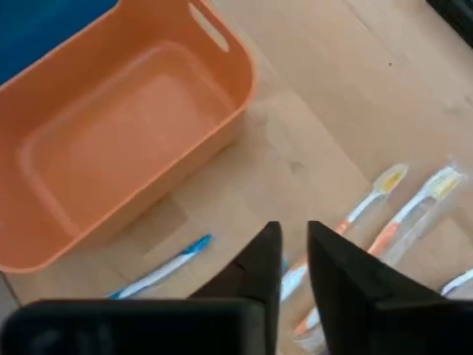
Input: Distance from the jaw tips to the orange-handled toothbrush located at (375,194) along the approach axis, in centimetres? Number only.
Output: 15.3
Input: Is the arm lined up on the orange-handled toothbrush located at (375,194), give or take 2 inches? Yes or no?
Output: No
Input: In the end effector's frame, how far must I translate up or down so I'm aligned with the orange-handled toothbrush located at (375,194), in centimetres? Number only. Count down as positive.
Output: 5.2
